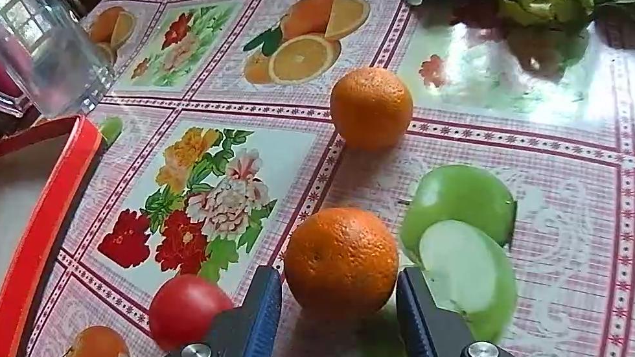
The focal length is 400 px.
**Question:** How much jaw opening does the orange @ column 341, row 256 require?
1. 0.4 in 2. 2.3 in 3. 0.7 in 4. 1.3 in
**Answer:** 4

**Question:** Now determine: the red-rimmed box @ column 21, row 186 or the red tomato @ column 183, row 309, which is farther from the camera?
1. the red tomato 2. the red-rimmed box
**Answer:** 2

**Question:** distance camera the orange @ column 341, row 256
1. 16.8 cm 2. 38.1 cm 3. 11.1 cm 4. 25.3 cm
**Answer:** 3

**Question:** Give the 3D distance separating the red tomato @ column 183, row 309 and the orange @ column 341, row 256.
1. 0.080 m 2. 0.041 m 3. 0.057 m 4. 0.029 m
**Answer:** 3

